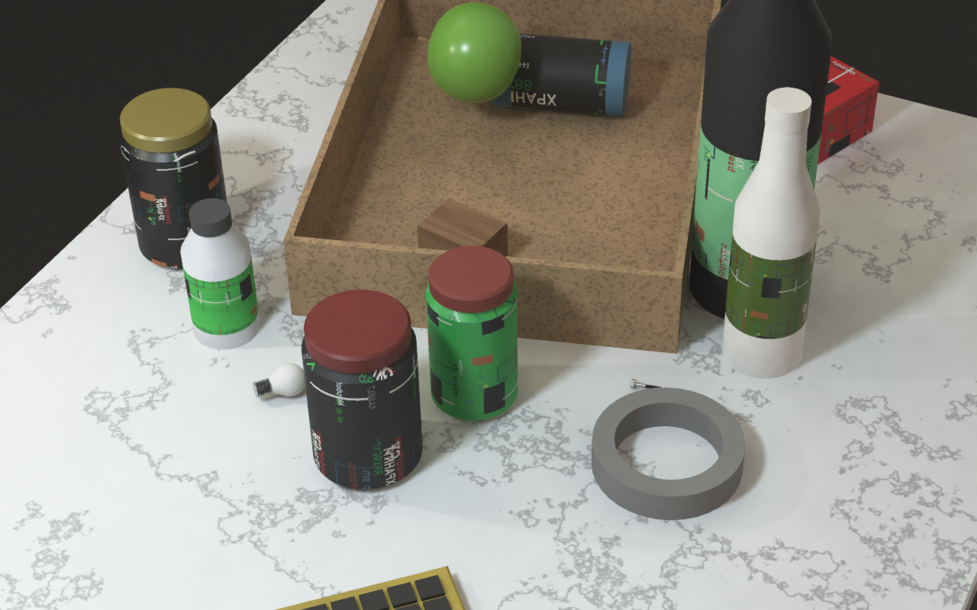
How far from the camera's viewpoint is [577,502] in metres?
1.302

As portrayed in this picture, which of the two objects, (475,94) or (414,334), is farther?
(475,94)

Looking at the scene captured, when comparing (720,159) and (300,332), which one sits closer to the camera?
(720,159)

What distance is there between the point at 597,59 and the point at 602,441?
42.1cm

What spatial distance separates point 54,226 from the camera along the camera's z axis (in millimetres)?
2726

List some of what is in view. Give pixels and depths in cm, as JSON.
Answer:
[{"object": "bottle", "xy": [773, 247], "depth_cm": 131.0}]

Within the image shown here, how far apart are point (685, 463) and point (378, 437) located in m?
0.223

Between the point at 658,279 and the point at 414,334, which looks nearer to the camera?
the point at 414,334

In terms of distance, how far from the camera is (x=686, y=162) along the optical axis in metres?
1.591

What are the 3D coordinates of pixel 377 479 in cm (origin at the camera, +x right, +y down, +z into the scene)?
(-7.7, 12.1, 130.1)

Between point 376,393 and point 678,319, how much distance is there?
0.866 ft

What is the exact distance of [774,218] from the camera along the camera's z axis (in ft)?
4.258

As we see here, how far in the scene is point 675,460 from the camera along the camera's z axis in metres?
1.331

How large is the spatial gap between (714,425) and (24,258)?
1585 mm

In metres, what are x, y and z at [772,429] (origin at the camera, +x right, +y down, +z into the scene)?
(0.205, 0.090, 1.352)

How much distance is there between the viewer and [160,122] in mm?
1427

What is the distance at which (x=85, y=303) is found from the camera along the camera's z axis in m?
1.469

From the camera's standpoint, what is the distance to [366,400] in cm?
125.0
